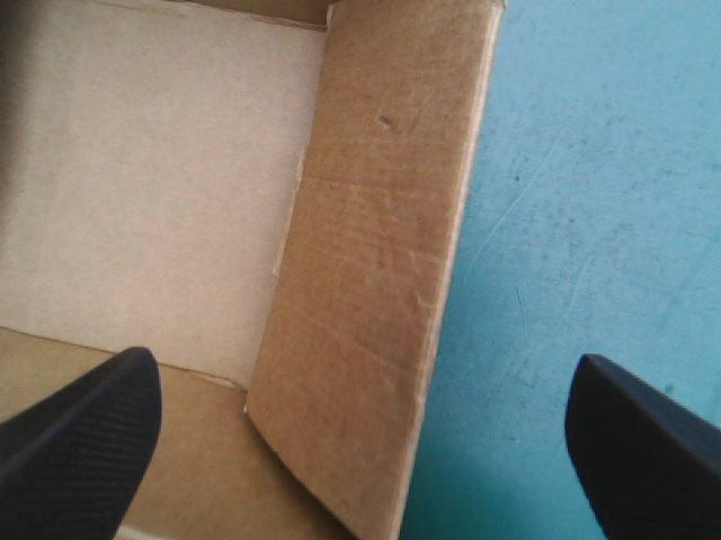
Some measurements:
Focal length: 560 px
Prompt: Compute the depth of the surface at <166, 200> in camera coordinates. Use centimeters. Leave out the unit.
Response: 27.4

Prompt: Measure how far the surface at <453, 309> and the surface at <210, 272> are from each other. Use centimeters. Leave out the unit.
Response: 11.8

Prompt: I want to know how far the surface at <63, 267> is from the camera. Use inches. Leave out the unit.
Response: 11.0

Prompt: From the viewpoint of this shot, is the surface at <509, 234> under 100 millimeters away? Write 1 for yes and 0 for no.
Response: 0

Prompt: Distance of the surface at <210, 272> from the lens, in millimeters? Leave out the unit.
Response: 271

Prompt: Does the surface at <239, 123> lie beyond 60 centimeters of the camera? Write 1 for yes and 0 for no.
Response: 0

